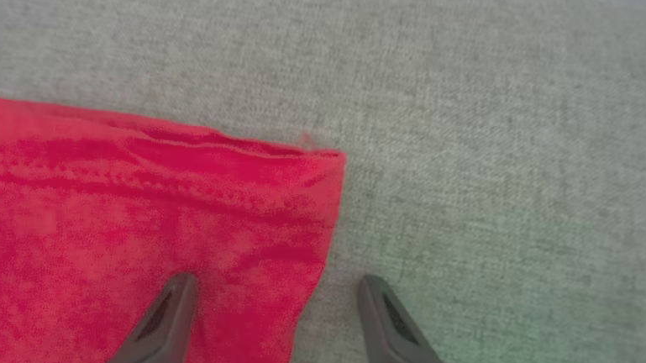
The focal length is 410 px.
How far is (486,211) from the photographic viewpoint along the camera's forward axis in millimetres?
127

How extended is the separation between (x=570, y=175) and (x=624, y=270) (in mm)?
30

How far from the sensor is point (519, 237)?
0.409 ft

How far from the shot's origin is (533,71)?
0.461ft

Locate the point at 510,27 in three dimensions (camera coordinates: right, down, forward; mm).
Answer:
(60, -49, 145)

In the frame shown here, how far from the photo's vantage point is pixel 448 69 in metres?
0.140

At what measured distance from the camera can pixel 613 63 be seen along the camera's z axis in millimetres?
143

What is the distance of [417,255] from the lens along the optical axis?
12.4cm

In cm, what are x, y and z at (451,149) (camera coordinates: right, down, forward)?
(3.9, -0.9, 13.4)

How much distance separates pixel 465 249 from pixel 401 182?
0.027 metres

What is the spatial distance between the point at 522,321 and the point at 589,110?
2.70 inches

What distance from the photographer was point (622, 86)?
0.141m

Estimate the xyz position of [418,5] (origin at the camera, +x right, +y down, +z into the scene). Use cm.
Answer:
(3.1, -5.7, 14.5)

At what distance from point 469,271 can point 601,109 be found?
6.7 cm

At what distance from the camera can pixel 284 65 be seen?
0.439ft

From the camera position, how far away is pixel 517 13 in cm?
14.6

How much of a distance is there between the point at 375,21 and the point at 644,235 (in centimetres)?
10.2

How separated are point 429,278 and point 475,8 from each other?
3.52 inches
